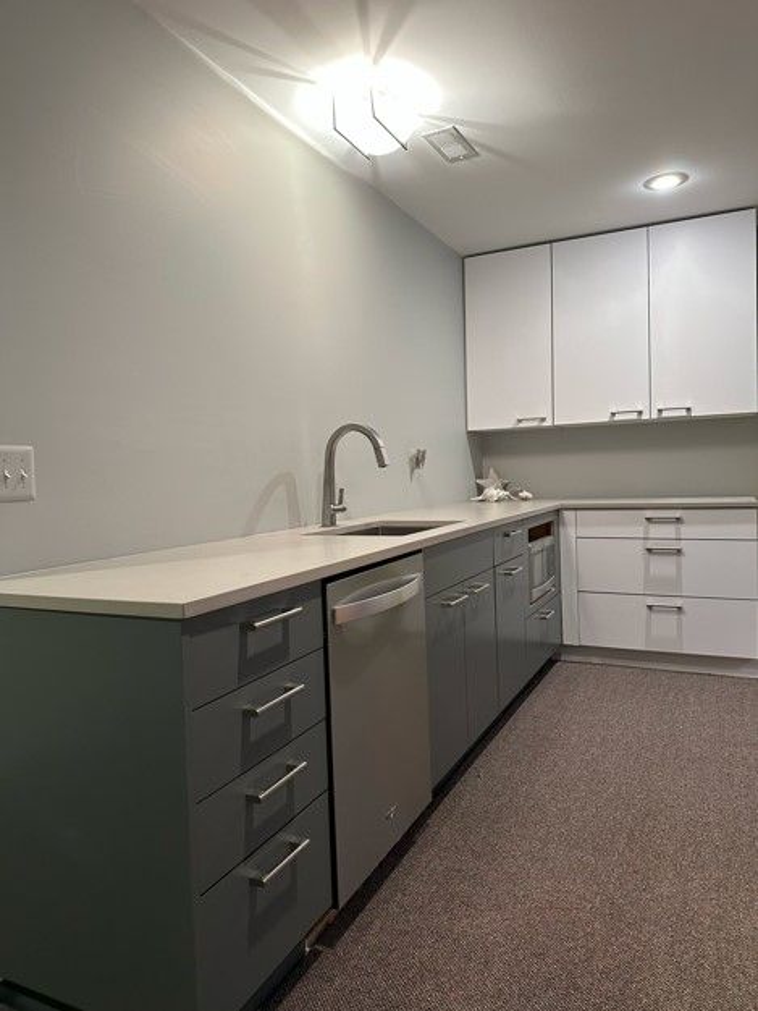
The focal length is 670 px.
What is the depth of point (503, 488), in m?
3.890
